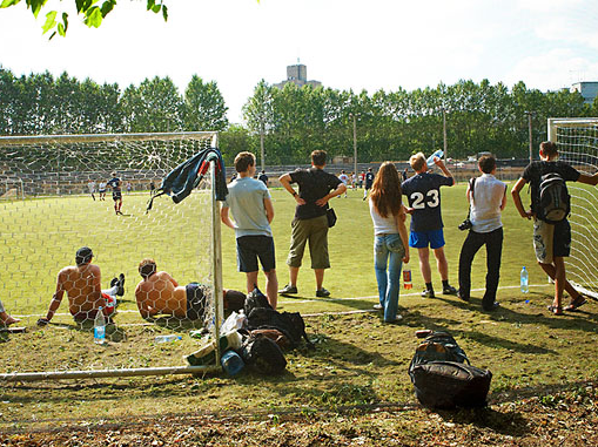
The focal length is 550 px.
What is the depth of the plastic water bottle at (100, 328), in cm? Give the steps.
Edge pixels: (99, 309), (99, 344)
Real size ≈ 37.4 cm
Size in the image = 344 - 309 = 35 px
Depth = focal length × real size / size in the image = 550 × 37.4 / 35 = 587.7 cm
